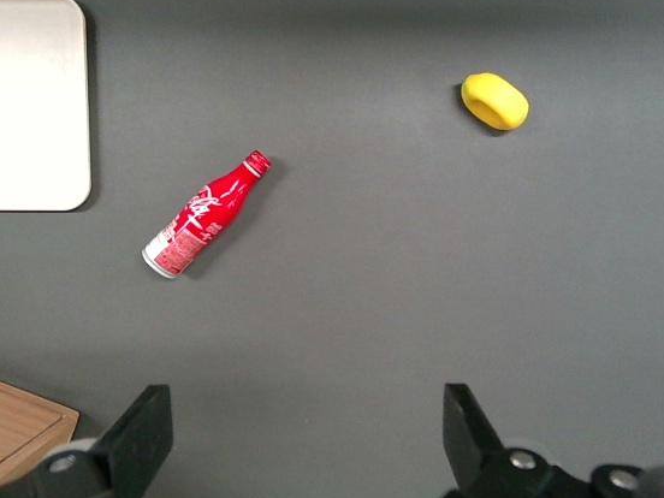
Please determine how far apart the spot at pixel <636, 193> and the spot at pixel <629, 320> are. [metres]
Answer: 0.168 m
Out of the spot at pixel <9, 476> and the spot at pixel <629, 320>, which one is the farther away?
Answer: the spot at pixel <629, 320>
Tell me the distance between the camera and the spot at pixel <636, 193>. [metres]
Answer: 0.597 m
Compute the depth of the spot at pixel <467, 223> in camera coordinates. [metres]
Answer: 0.600 m
